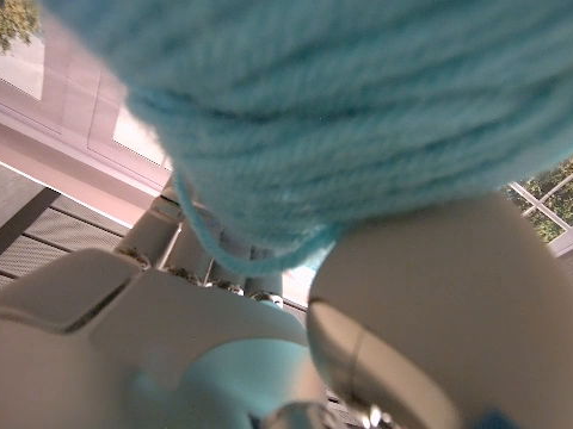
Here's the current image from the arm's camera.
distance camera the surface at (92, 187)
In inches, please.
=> Roughly 24.9 in.
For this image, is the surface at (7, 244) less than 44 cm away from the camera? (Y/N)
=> N.
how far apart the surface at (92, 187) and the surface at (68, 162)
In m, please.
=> roughly 0.073 m
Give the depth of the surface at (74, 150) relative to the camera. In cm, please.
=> Somewhere near 58.1 cm.
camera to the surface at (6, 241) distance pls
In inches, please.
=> The surface at (6, 241) sits about 41.6 in away.
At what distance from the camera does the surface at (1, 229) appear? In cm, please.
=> Approximately 106.6 cm.
